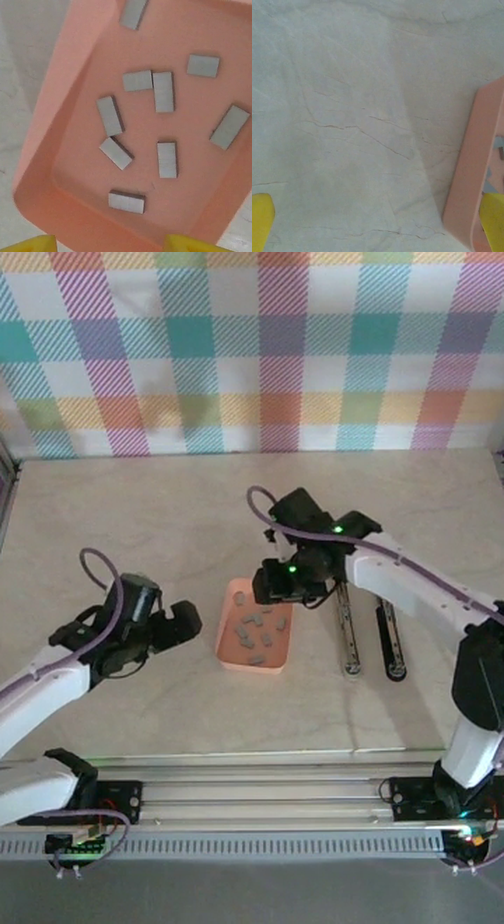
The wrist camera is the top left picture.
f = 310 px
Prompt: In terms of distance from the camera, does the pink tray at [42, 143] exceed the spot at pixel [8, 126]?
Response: No

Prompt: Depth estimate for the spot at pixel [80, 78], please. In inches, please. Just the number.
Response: 8.7

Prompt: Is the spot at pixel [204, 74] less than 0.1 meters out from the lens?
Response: No

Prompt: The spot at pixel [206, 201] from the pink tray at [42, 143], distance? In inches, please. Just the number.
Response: 4.8

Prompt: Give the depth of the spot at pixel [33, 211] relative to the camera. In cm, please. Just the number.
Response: 21.5

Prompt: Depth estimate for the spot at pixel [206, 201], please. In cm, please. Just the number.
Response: 21.3

